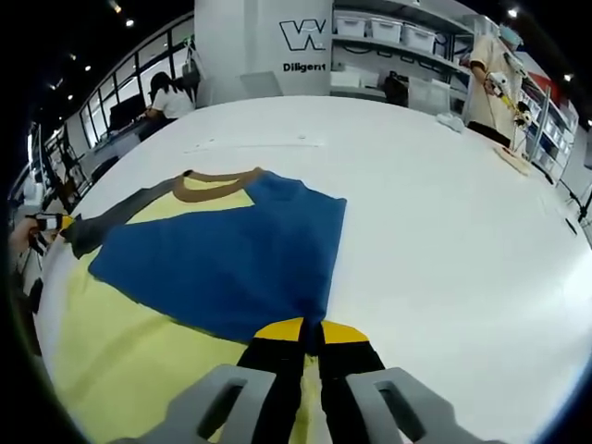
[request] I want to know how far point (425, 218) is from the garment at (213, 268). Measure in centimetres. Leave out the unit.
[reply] 21.2
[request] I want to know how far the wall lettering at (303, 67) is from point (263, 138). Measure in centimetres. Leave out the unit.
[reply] 226.8
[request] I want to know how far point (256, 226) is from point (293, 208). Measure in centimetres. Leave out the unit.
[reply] 4.0
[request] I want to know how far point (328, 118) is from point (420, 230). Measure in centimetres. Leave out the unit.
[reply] 38.2
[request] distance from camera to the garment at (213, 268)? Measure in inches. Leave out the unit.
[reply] 5.6
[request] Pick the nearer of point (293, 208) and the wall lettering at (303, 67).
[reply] point (293, 208)
